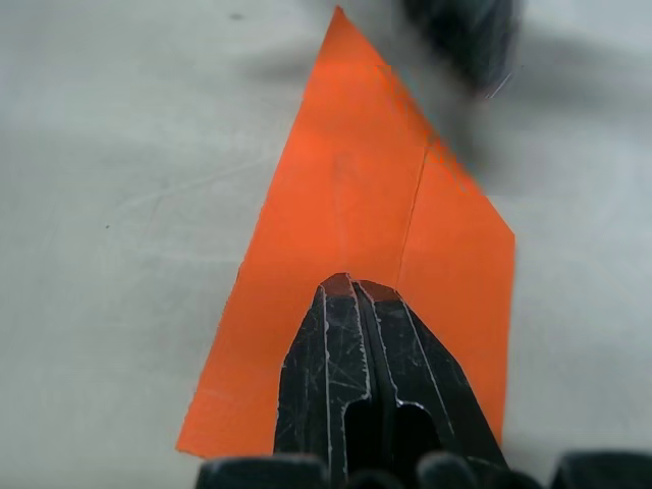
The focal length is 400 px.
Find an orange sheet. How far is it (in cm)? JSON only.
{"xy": [370, 201], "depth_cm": 11.3}
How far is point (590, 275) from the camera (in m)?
0.108
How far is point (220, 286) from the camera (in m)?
0.095
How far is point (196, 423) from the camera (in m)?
0.083
